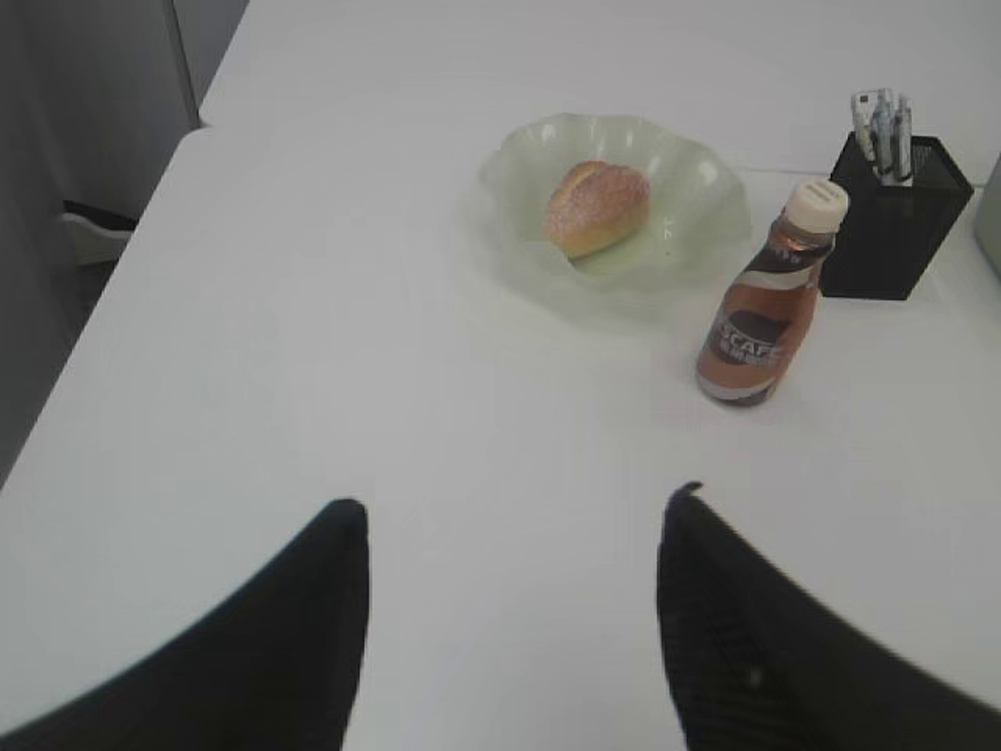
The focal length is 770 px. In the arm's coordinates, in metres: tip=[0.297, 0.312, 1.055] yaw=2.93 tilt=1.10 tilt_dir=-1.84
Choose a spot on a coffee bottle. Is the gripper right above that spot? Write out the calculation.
Coffee bottle: pixel (767, 312)
Spot straight below the gripper: below the picture
Offset right in the picture ≈ 0.187 m
Offset up in the picture ≈ 0.282 m
Picture right, in the arm's axes = (cos(yaw), sin(yaw)) = (cos(2.93), sin(2.93)) = (-0.978, 0.210)
Picture up, in the arm's axes = (-sin(yaw), cos(yaw)) = (-0.210, -0.978)
Move = offset right * picture right + offset up * picture up = 0.187 * (-0.978, 0.210) + 0.282 * (-0.210, -0.978) = (-0.242, -0.237) m
New position = tip + move = (0.297, 0.312) + (-0.242, -0.237) = (0.055, 0.075) m
Distance to move = sqrt((-0.242)^2 + (-0.237)^2) = 0.339 m
Lined up (within 0.02 m)? 0.339 >= 0.02, so no
